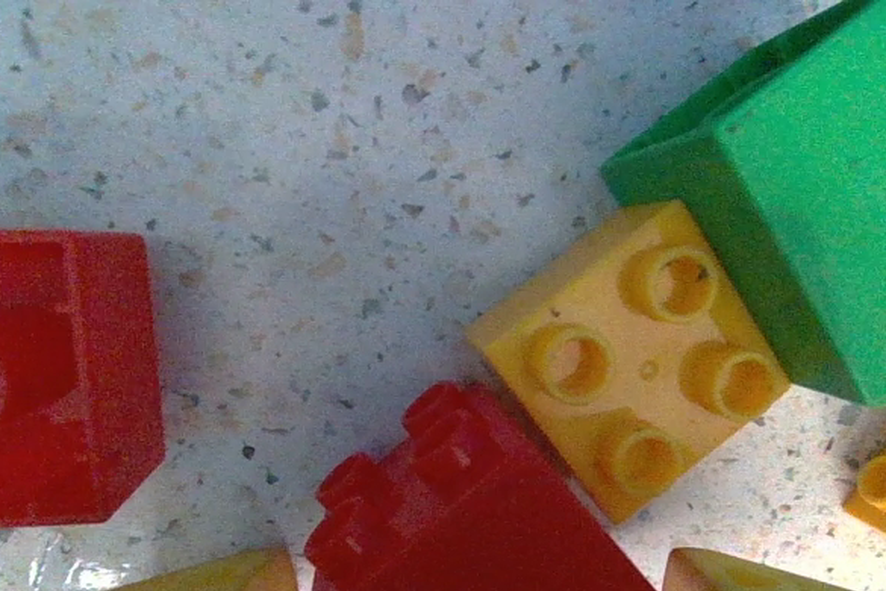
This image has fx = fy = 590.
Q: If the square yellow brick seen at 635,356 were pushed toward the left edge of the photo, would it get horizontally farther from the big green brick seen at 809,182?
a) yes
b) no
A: a
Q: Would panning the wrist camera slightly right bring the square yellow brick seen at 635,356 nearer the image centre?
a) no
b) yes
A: b
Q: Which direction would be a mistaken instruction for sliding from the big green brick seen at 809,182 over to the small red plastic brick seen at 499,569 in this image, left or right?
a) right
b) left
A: a
